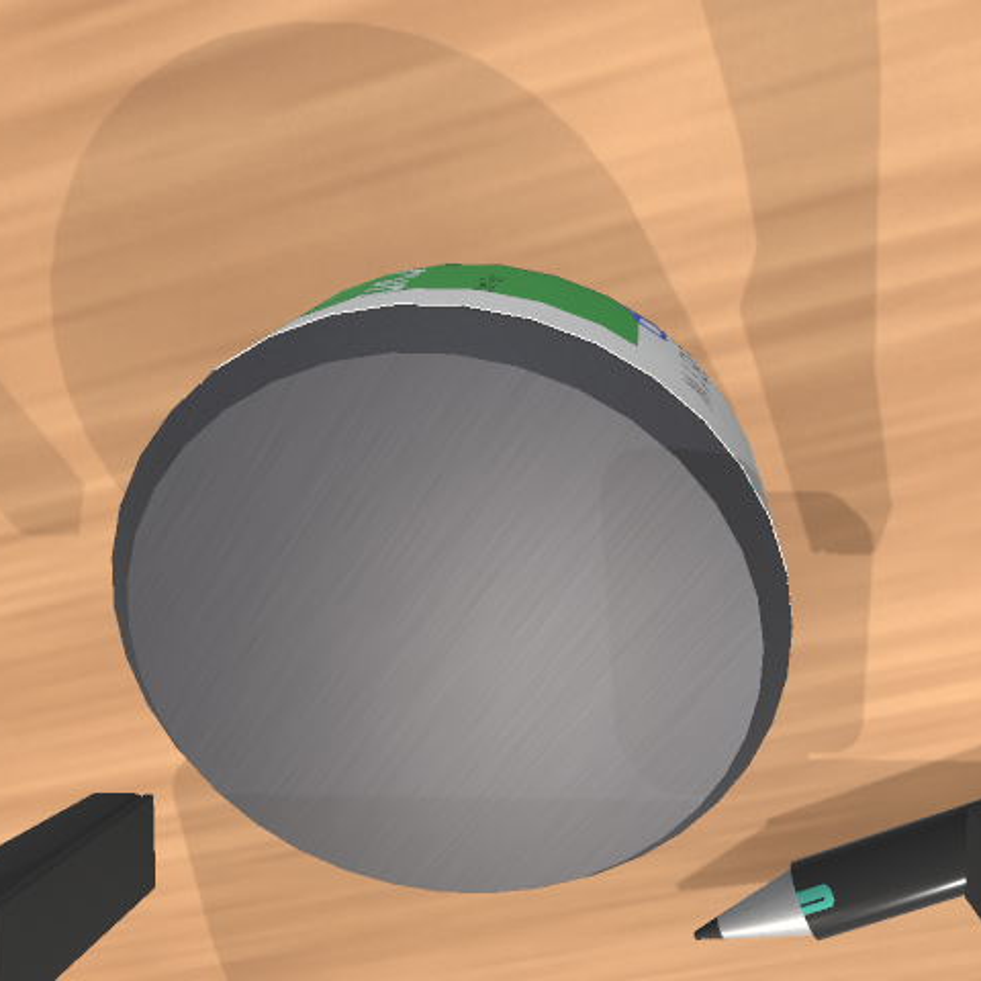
The sideways and vertical offset from the gripper's axis to the can is 0.4 inches to the left and 1.4 inches up.
The forward distance from the fingertips along the tool axis to the marker is 1.3 inches.
From the hand's current position, the marker is to the right.
The gripper-frame move from the fingertips to point (x=97, y=281) is 2.6 inches to the left, 3.0 inches up and 0.5 inches forward.
The axial distance from the jaws to point (x=360, y=955) is 2.3 inches.
The distance from the fingertips to point (x=859, y=301) is 3.3 inches.
